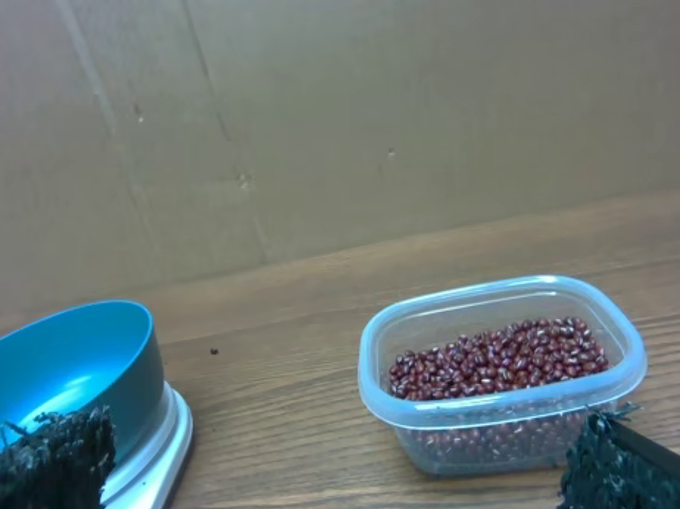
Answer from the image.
To spot the tub at (505, 427) near the end of an edge-to-edge sweep of the photo, should the sweep begin at the left or right edge? left
With pixel x increasing to the right, is the tub at (505, 427)'s x-coordinate minus the image centre's x negative or positive? positive
